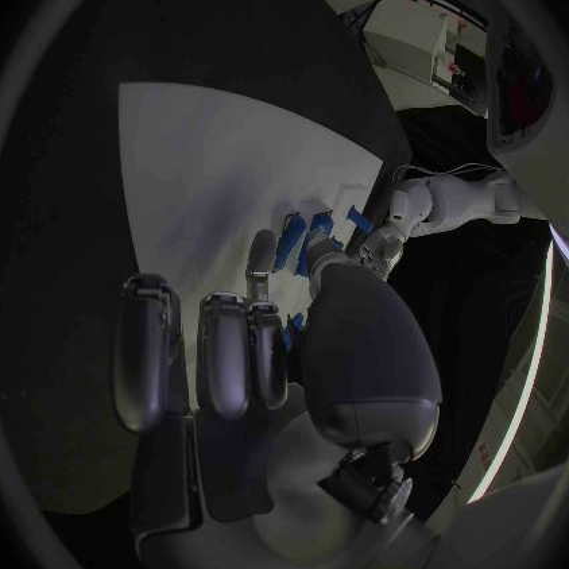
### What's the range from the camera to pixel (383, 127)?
roughly 23.8 centimetres

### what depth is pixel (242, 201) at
roughly 12.7 centimetres

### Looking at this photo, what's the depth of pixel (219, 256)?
roughly 13.8 centimetres

